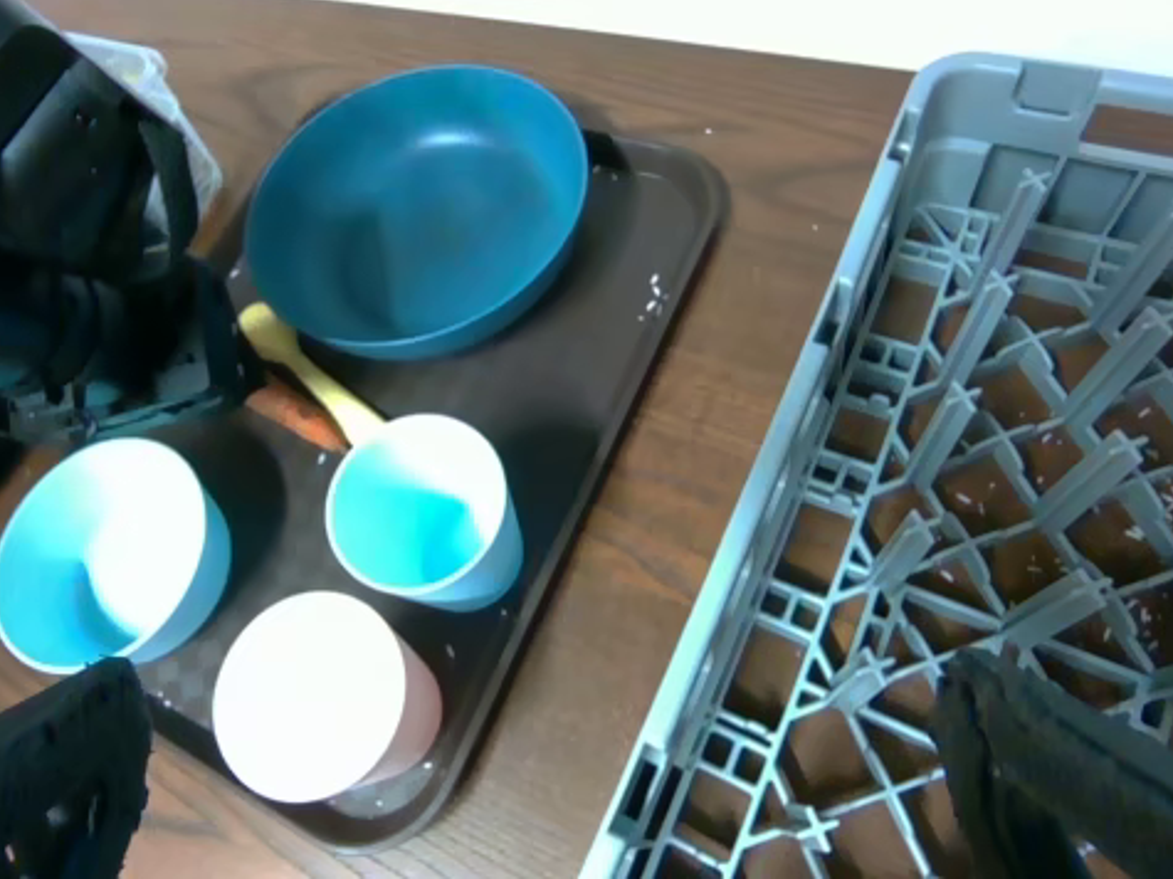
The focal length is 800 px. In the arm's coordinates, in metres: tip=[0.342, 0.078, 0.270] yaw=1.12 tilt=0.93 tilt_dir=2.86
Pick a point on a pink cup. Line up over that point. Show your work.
Pink cup: pixel (327, 692)
Going straight down, the gripper lands at: (659, 805)
Error right in the image ≈ -0.121 m
Error up in the image ≈ 0.038 m
Image right, in the arm's axes = (cos(yaw), sin(yaw)) = (cos(1.12), sin(1.12)) = (0.436, 0.900)
Image up, in the arm's axes = (-sin(yaw), cos(yaw)) = (-0.900, 0.436)
Move = error right × image right + error up × image up = -0.121 × (0.436, 0.900) + 0.038 × (-0.900, 0.436) = (-0.087, -0.092) m
Goal = tip + move = (0.342, 0.078) + (-0.087, -0.092) = (0.255, -0.014) m
Distance to move = √((-0.087)² + (-0.092)²) = 0.127 m
Lined up to begin with (within 0.02 m)? 0.127 ≥ 0.02, so no
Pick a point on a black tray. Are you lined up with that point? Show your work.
Black tray: pixel (542, 386)
Going straight down, the gripper lands at: (659, 805)
Error right in the image ≈ -0.054 m
Error up in the image ≈ 0.210 m
Image right, in the arm's axes = (cos(yaw), sin(yaw)) = (cos(1.12), sin(1.12)) = (0.436, 0.900)
Image up, in the arm's axes = (-sin(yaw), cos(yaw)) = (-0.900, 0.436)
Move = error right × image right + error up × image up = -0.054 × (0.436, 0.900) + 0.210 × (-0.900, 0.436) = (-0.213, 0.043) m
Goal = tip + move = (0.342, 0.078) + (-0.213, 0.043) = (0.129, 0.121) m
Distance to move = √((-0.213)² + 0.043²) = 0.217 m
Lined up (within 0.02 m)? 0.217 ≥ 0.02, so no
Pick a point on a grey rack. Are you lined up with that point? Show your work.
Grey rack: pixel (1035, 480)
Going straight down, the gripper lands at: (659, 805)
Error right in the image ≈ 0.169 m
Error up in the image ≈ 0.132 m
Image right, in the arm's axes = (cos(yaw), sin(yaw)) = (cos(1.12), sin(1.12)) = (0.436, 0.900)
Image up, in the arm's axes = (-sin(yaw), cos(yaw)) = (-0.900, 0.436)
Move = error right × image right + error up × image up = 0.169 × (0.436, 0.900) + 0.132 × (-0.900, 0.436) = (-0.045, 0.210) m
Goal = tip + move = (0.342, 0.078) + (-0.045, 0.210) = (0.297, 0.288) m
Distance to move = √((-0.045)² + 0.210²) = 0.215 m
Lined up (within 0.02 m)? 0.215 ≥ 0.02, so no
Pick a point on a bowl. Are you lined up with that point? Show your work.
Bowl: pixel (114, 554)
Going straight down, the gripper lands at: (659, 805)
Error right in the image ≈ -0.298 m
Error up in the image ≈ 0.129 m
Image right, in the arm's axes = (cos(yaw), sin(yaw)) = (cos(1.12), sin(1.12)) = (0.436, 0.900)
Image up, in the arm's axes = (-sin(yaw), cos(yaw)) = (-0.900, 0.436)
Move = error right × image right + error up × image up = -0.298 × (0.436, 0.900) + 0.129 × (-0.900, 0.436) = (-0.246, -0.212) m
Goal = tip + move = (0.342, 0.078) + (-0.246, -0.212) = (0.096, -0.134) m
Distance to move = √((-0.246)² + (-0.212)²) = 0.325 m
Lined up (within 0.02 m)? 0.325 ≥ 0.02, so no
